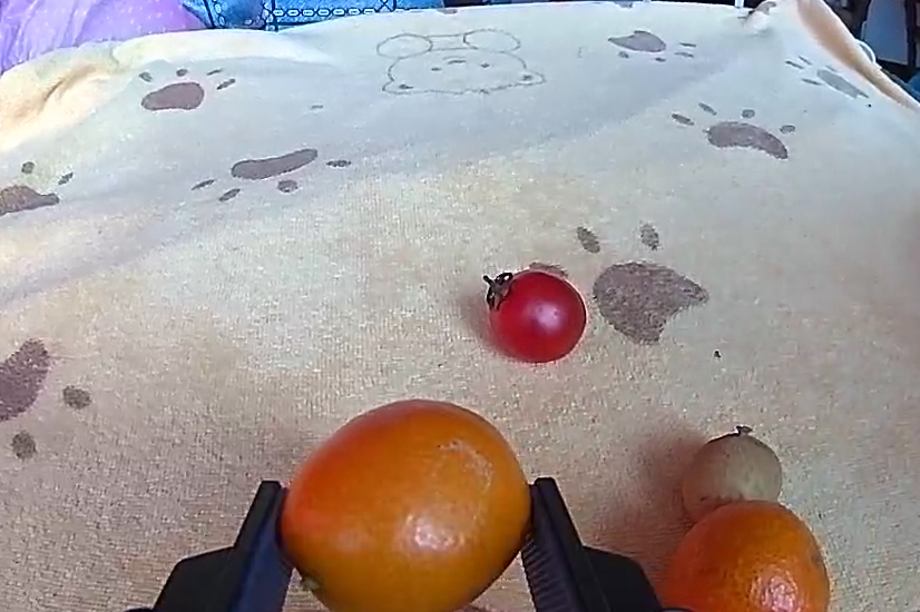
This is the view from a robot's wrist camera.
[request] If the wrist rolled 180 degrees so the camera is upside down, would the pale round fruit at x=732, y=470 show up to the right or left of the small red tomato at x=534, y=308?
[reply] left
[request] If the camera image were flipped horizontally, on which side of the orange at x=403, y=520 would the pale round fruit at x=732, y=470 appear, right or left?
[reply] left
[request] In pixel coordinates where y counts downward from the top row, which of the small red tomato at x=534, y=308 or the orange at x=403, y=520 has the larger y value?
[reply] the orange
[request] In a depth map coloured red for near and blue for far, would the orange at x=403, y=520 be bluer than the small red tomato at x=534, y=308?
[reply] no
